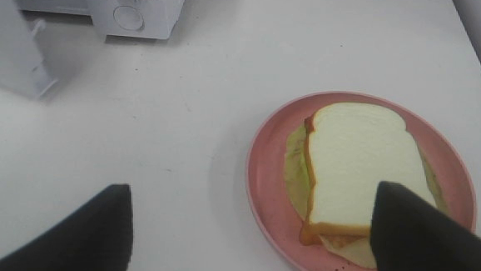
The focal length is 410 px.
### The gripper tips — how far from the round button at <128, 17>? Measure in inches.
17.0 in

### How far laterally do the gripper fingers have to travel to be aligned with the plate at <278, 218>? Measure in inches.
1.1 in to the right

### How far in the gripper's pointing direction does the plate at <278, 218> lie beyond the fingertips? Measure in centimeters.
21.0 cm

